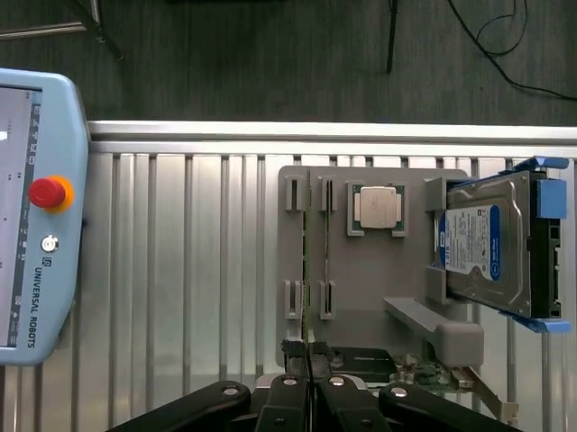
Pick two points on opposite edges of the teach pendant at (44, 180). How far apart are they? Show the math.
Physical size ≈ 29.0 cm
Endpoints: (44, 73), (44, 360)
Size in the image = 360 − 73 = 287 px
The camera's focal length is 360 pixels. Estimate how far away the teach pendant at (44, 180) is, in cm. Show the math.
Distance from the camera = focal length × physical size ÷ size in the image = 360 × 29.0 ÷ 287 = 36.4 cm
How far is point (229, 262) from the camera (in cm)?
38.7
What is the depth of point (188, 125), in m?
0.391
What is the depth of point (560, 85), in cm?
129.2
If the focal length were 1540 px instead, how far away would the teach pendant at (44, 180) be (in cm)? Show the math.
Distance from the camera = focal length × physical size ÷ size in the image = 1540 × 29.0 ÷ 287 = 155.6 cm
